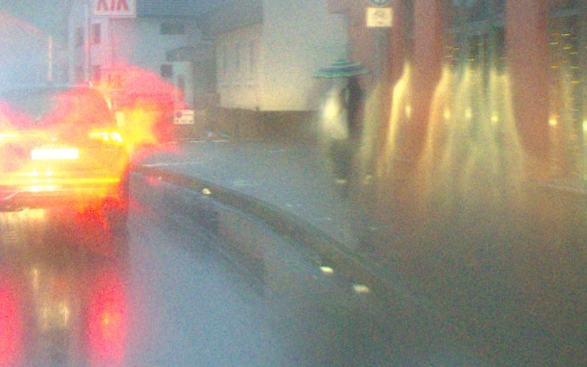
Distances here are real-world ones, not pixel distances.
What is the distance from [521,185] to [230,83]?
82.1 ft

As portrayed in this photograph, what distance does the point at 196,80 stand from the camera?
68.3m

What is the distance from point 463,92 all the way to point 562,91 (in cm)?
310

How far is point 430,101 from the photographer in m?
19.9

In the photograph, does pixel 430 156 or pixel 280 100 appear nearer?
pixel 430 156

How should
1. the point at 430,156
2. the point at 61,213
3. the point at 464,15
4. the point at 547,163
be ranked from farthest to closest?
the point at 430,156, the point at 464,15, the point at 547,163, the point at 61,213

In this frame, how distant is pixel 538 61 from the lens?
1574 cm

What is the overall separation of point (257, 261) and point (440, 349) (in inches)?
1112

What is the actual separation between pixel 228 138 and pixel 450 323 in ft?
89.7

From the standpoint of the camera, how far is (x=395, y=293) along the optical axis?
8.40 metres

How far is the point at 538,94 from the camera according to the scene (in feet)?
51.6

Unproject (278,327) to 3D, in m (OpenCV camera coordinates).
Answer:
(-0.48, 4.09, 35.06)

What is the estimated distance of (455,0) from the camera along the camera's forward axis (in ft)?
63.9

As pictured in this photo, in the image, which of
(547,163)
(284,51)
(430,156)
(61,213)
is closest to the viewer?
(61,213)

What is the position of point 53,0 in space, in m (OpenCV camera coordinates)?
(-2.58, -1.87, 12.17)

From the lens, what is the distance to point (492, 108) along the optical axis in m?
17.6

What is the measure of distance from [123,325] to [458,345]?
636cm

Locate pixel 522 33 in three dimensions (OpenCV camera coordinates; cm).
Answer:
(317, -199, 1611)

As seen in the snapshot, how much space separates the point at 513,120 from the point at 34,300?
7.54 m

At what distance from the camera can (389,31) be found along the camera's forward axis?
1818 centimetres

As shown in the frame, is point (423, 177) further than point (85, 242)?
Yes

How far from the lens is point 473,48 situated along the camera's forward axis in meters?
18.5

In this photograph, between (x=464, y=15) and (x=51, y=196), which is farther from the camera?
(x=464, y=15)
